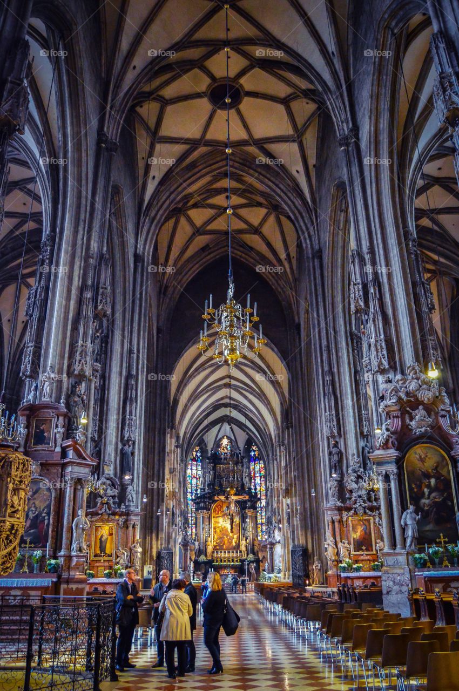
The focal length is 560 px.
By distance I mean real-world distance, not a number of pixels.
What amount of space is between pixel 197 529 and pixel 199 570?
14.5 ft

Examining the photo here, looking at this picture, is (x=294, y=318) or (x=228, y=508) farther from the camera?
(x=228, y=508)

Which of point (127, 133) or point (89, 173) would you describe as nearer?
point (89, 173)

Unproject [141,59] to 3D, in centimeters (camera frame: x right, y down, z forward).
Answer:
(-301, -977, 1894)

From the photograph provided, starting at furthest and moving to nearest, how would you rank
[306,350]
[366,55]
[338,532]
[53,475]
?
1. [306,350]
2. [338,532]
3. [366,55]
4. [53,475]

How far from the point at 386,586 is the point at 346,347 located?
10763mm

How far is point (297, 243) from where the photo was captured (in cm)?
2956

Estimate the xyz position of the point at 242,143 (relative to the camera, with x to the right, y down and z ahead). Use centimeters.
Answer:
(58, -920, 2527)

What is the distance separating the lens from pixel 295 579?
28.2 meters

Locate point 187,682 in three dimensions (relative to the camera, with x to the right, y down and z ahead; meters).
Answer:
(-0.49, 3.99, 6.57)

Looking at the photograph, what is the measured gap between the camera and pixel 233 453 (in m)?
53.1

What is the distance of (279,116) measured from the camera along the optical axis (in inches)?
925

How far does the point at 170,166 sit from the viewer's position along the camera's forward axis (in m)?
25.1

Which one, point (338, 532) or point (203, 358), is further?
point (203, 358)

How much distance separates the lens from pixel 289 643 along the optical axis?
1013 centimetres

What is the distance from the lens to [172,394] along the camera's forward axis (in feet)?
120

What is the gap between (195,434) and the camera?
176 ft

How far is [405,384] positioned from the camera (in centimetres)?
1308

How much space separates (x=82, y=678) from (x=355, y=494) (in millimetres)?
14190

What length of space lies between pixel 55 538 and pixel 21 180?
14351mm

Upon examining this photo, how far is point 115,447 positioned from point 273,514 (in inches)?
1057

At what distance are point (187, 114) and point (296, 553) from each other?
21485 mm

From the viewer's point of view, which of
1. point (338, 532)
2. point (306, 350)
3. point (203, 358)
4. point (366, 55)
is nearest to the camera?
point (366, 55)
